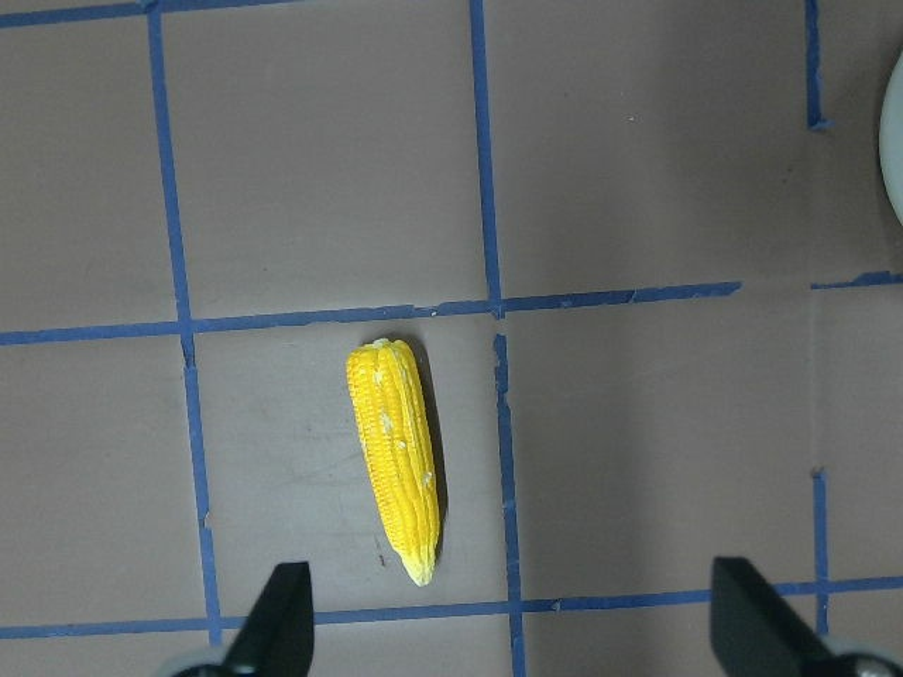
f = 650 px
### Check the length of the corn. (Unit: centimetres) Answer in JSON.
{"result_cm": 18.5}

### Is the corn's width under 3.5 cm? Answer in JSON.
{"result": false}

